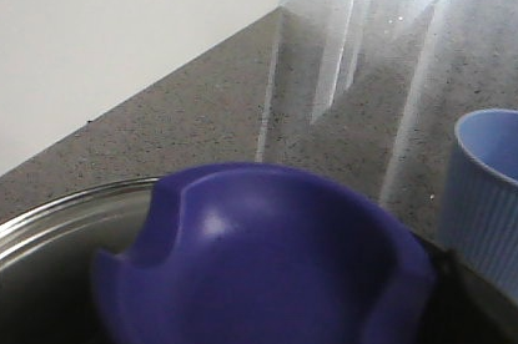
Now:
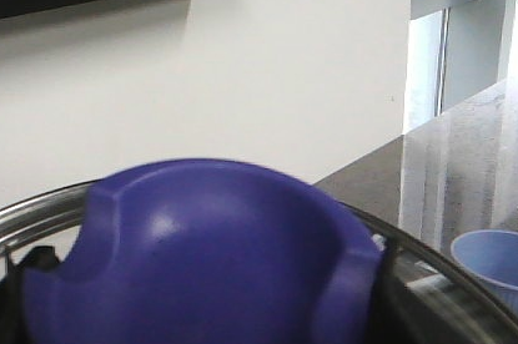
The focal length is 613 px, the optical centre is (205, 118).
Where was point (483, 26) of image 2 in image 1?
out of view
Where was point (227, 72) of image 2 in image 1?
out of view
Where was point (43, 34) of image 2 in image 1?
out of view
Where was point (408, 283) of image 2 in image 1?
on the gripper
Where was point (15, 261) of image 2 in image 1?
on the gripper
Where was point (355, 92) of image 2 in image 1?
out of view
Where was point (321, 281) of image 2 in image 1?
on the gripper
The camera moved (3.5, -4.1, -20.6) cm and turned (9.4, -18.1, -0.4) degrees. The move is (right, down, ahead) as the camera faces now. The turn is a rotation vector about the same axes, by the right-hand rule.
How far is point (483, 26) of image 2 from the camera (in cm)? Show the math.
Match in image 1: out of view, so can't triangulate
Depth ~ 164.7 cm
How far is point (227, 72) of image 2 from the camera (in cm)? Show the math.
Match in image 1: out of view, so can't triangulate
Depth ~ 64.8 cm
